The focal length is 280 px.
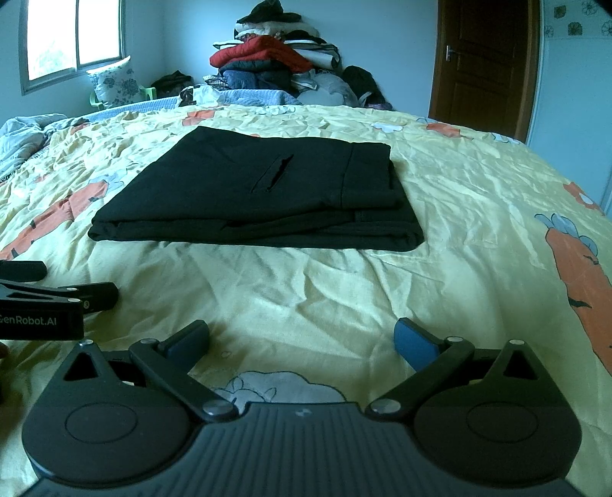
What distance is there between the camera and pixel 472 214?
0.765 feet

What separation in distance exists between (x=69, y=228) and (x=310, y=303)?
0.272 metres

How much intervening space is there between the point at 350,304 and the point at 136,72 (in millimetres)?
3041

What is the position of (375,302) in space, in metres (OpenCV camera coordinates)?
(0.039, 0.026, 0.158)

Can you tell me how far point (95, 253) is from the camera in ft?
0.636

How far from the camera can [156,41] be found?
78.46 inches

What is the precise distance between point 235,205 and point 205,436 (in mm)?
179

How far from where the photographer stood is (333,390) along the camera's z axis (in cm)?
11.6

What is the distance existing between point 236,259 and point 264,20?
86.50 inches

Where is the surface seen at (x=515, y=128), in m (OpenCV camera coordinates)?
(1.768, -1.095, 1.746)

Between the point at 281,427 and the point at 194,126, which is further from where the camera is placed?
the point at 194,126

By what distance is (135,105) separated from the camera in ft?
3.352

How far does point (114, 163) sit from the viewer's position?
1.213ft

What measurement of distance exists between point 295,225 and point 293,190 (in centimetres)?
3.7

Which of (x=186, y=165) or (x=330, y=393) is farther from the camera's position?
(x=186, y=165)

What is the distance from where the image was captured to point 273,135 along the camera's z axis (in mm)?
417

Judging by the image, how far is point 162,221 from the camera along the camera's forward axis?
0.202 meters

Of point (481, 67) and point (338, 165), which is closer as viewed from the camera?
point (338, 165)

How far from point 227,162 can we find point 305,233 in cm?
13.8

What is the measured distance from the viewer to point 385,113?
0.588m

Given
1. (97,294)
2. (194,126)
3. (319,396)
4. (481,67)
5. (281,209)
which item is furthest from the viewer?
(481,67)

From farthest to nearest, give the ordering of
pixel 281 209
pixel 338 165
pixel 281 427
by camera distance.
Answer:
pixel 338 165, pixel 281 209, pixel 281 427

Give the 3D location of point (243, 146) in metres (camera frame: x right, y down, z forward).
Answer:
(-0.072, -0.127, 0.306)
